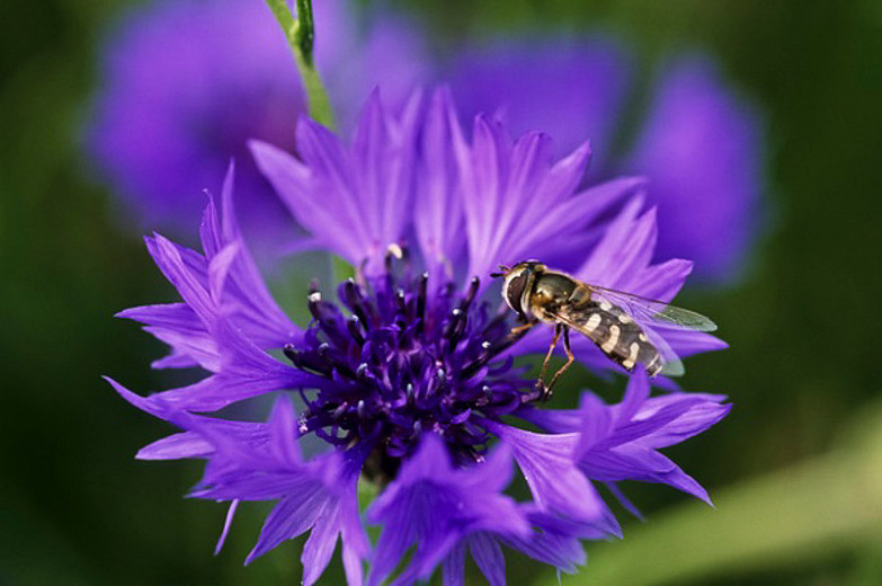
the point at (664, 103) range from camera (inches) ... 4.9
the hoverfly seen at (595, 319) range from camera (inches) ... 3.4
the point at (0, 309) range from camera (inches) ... 4.7
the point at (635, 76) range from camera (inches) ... 5.1
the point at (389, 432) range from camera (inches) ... 3.4
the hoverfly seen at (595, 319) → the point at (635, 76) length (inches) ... 1.8
